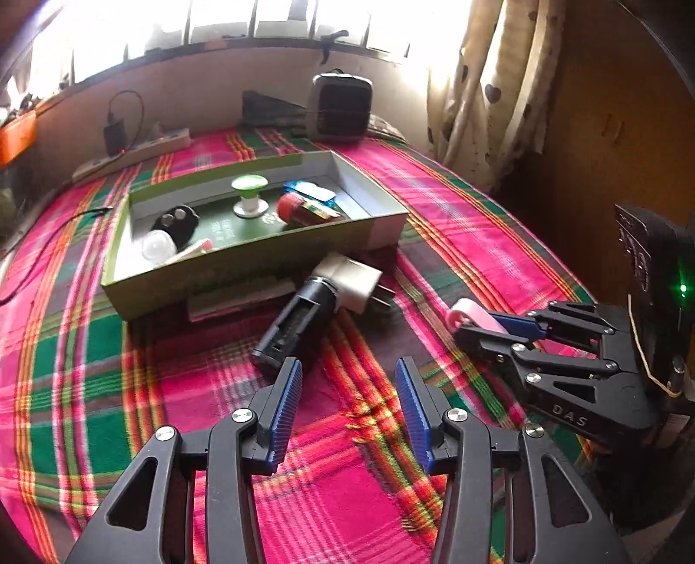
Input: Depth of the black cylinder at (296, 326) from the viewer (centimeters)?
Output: 15 centimetres
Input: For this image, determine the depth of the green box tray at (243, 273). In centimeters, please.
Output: 17 centimetres
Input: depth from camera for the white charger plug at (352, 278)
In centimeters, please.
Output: 18 centimetres
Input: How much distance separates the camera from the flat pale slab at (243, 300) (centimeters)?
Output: 16 centimetres
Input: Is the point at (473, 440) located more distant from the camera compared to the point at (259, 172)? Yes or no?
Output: no
